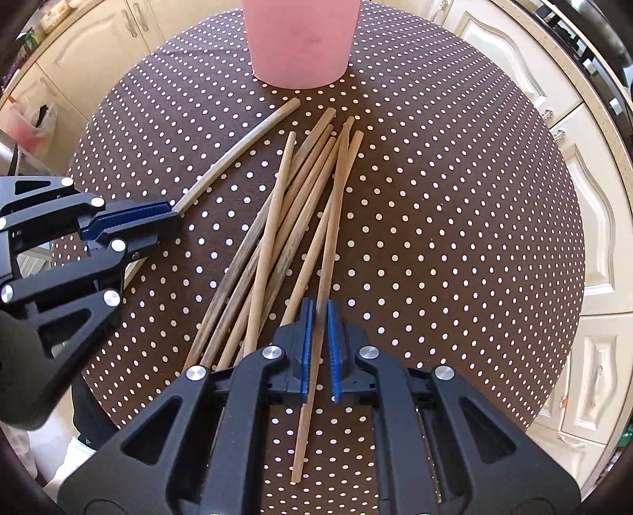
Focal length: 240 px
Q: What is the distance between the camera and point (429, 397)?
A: 6.1 cm
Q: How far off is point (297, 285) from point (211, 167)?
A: 10.2 cm
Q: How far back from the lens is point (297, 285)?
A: 14.2 cm
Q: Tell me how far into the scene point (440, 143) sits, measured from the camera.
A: 16.9 cm
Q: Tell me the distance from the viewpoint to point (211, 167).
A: 15.4 cm
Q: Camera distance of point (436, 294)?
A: 14.7 cm
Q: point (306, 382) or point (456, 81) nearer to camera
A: Point (306, 382)
